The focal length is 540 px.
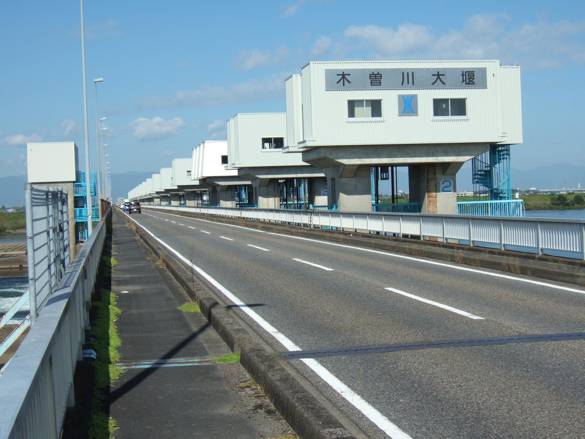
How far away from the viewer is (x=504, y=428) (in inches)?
161

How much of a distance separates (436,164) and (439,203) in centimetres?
234

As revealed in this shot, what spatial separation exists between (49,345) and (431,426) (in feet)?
9.34

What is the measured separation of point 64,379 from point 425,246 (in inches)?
545

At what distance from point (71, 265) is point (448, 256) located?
10.4 m

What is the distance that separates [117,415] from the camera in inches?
186

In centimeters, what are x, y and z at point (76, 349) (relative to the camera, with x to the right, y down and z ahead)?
(-209, 126, 523)

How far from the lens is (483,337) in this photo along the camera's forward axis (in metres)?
6.80

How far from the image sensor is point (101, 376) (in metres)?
5.60

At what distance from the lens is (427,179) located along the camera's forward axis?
33.0 metres

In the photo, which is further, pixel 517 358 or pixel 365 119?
pixel 365 119

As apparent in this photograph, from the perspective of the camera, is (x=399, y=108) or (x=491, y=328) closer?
(x=491, y=328)

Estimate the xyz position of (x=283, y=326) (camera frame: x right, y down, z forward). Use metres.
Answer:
(-0.12, 1.54, 7.77)

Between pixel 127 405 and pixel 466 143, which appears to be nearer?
pixel 127 405

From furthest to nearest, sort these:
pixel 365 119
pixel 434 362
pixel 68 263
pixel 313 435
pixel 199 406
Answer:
pixel 365 119 → pixel 68 263 → pixel 434 362 → pixel 199 406 → pixel 313 435

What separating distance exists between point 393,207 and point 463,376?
1192 inches

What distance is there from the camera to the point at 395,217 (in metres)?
20.3

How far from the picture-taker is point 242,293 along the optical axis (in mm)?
10695

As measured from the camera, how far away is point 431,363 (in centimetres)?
582

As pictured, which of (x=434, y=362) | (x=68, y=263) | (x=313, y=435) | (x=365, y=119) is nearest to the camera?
(x=313, y=435)

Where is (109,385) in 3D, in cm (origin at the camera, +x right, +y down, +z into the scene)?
(-186, 169, 549)

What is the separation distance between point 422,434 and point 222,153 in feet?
210

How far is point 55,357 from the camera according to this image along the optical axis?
3.73 metres
